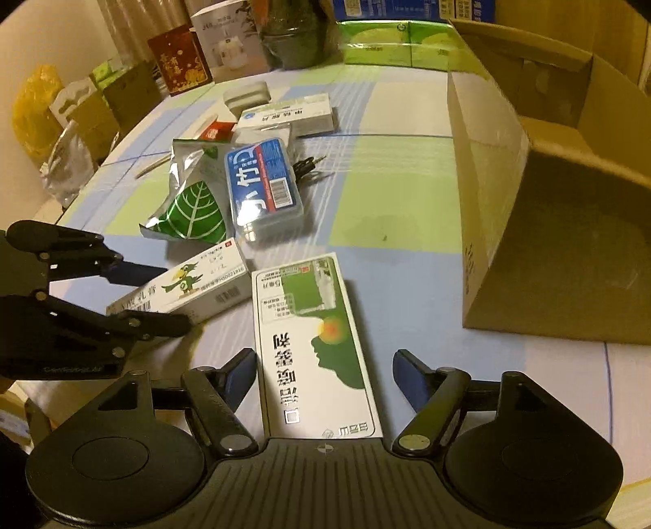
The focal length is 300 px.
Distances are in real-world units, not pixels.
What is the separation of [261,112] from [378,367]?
1.107ft

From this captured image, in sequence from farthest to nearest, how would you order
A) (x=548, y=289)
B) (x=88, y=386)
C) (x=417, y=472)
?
(x=88, y=386) > (x=548, y=289) > (x=417, y=472)

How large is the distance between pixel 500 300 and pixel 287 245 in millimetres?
162

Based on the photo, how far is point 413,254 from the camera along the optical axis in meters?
0.215

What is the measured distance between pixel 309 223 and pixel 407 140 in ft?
0.519

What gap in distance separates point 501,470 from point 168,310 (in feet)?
0.663

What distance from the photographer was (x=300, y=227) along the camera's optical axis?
0.249 metres

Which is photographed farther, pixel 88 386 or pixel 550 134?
pixel 550 134

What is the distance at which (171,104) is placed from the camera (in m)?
0.525

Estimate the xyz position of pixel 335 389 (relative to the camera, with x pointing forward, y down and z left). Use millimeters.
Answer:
(120, 45, -5)

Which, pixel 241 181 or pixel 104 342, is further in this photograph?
pixel 241 181

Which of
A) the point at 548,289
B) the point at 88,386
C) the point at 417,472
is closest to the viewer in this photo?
the point at 417,472

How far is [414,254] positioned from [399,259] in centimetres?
1.2

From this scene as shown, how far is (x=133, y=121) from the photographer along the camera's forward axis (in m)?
0.982

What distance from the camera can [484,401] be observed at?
0.265 ft

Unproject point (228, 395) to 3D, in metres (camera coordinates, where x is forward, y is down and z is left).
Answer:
(0.099, 0.041, 0.034)

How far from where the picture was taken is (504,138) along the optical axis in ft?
0.325

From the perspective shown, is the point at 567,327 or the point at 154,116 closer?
the point at 567,327

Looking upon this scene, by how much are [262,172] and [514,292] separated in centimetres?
20.0

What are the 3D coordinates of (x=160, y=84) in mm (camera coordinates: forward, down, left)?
(1126, -981, 820)

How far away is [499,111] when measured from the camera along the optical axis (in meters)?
0.100

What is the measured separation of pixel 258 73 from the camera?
517 millimetres

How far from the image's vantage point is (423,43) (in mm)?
381
